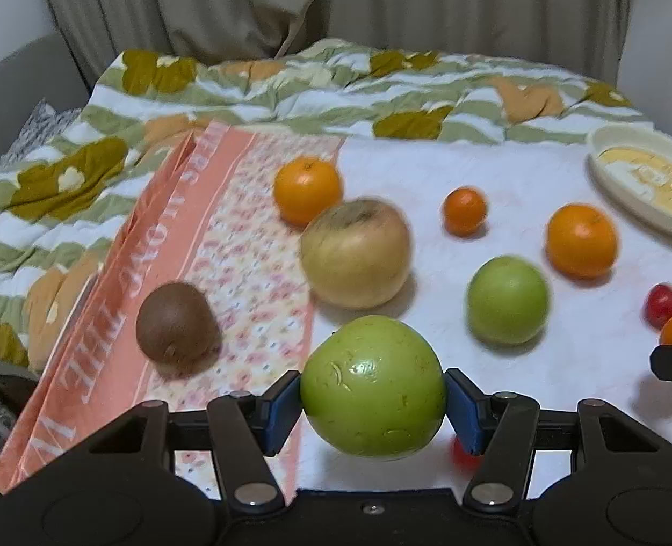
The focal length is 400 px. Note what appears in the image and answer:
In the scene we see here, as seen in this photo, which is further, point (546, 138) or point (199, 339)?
point (546, 138)

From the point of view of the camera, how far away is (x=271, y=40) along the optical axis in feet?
4.176

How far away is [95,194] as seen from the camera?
811 mm

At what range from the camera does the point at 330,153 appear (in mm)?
415

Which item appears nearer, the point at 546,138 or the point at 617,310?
the point at 617,310

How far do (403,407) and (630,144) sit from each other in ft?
1.524

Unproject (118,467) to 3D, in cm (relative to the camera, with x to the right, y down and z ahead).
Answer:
(-4.4, 3.7, 6.4)

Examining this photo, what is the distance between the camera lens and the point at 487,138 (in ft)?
2.330

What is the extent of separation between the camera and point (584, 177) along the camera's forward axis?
35.0cm

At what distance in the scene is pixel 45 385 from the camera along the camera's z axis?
20.0 cm

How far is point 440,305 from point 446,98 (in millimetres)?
795

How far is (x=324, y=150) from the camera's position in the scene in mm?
428

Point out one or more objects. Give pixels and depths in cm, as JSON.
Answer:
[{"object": "green apple", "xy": [373, 386], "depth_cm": 12.3}]

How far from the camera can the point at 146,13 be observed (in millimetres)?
1149

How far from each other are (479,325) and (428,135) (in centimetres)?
60.9

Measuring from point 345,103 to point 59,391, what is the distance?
0.845 metres

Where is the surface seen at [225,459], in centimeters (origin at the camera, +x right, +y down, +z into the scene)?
(-2.3, 3.8, 7.4)

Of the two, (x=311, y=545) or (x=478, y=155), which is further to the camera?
(x=478, y=155)
